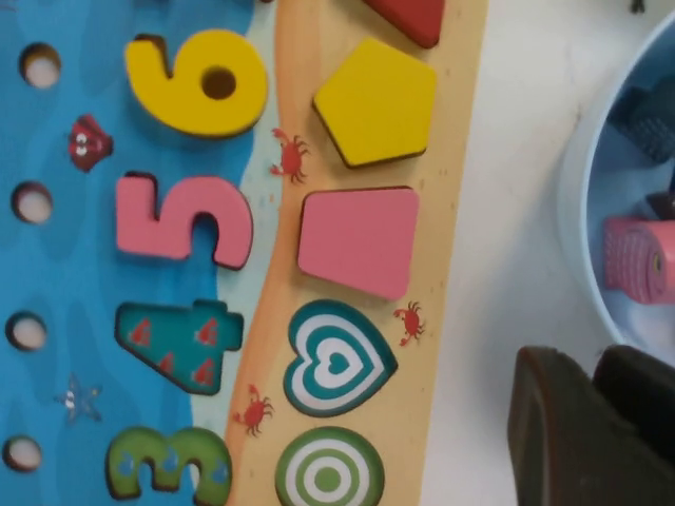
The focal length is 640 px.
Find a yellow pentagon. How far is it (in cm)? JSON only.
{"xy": [373, 104], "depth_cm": 18.2}
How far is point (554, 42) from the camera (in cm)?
19.1
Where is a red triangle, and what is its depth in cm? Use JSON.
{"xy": [418, 18], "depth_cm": 18.1}
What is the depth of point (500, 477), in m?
0.21
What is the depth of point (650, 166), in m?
0.20
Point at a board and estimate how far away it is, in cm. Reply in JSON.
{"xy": [111, 390], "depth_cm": 19.8}
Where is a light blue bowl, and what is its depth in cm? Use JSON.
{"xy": [608, 178], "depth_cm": 19.7}
